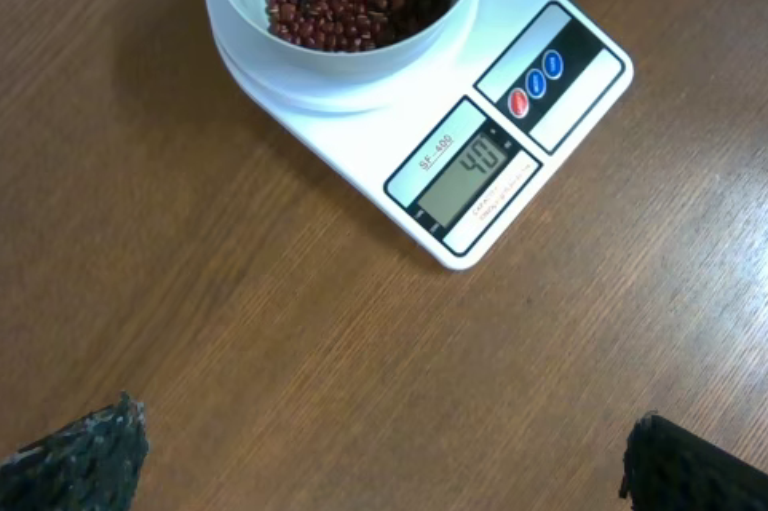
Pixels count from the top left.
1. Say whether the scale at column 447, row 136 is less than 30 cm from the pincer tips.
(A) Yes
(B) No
(A)
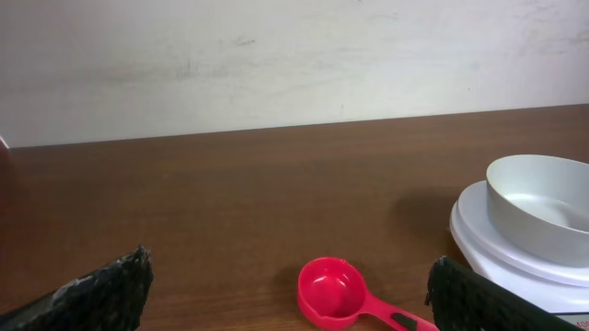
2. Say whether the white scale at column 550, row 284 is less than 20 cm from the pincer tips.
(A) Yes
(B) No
(B)
